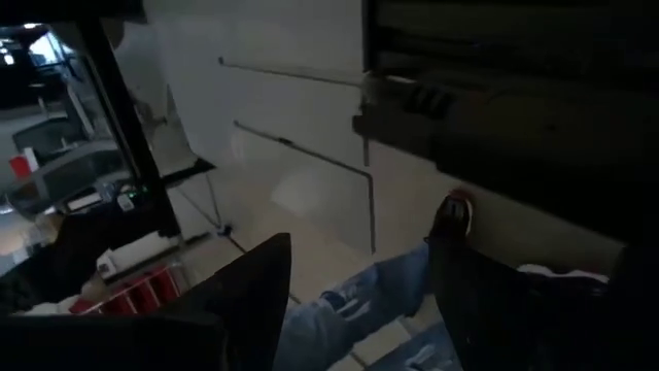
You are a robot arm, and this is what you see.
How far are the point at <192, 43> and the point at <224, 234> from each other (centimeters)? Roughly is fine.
247 cm

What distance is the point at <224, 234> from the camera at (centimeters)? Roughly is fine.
250 cm

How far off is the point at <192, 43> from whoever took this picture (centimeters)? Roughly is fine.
18 cm

